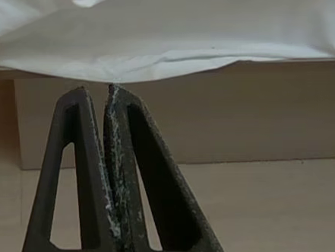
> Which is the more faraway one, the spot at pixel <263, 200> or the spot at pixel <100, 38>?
the spot at pixel <263, 200>
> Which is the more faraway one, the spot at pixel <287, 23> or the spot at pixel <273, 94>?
the spot at pixel <273, 94>
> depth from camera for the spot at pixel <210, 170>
101.6 cm
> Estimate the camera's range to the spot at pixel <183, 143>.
96.2 cm
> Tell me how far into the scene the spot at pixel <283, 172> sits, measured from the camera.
103.9 cm
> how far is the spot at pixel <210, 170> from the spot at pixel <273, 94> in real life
20.1 cm
